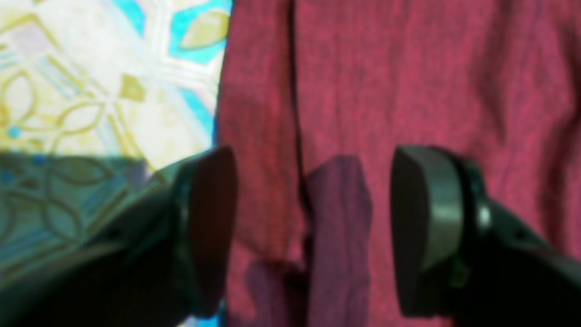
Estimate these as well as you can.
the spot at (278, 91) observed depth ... 13.8 centimetres.
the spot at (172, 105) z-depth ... 12.8 centimetres.
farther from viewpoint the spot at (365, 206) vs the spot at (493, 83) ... The spot at (493, 83).
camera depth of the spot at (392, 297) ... 13.9 centimetres.
